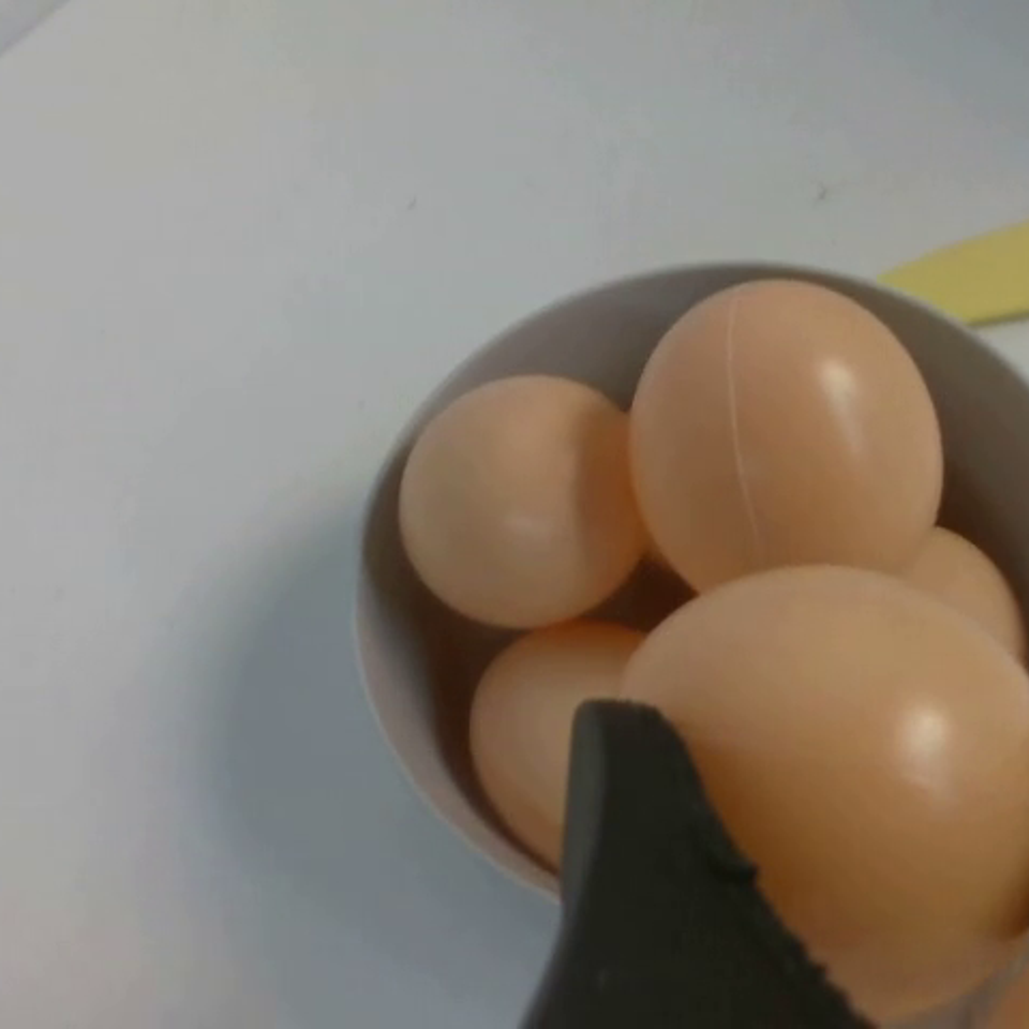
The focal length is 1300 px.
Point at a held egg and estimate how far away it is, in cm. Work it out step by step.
Position in the image: (875, 781)
Opposite edges: (750, 578), (1009, 942)
Apparent span = √((1009 − 750)² + (942 − 578)²) = 447 px
Physical span ≈ 4.5 cm
Depth = focal length × physical span ÷ apparent span = 1300 × 4.5 ÷ 447 = 13.1 cm
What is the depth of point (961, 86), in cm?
29.5
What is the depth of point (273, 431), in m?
0.303
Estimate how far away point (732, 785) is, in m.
0.130
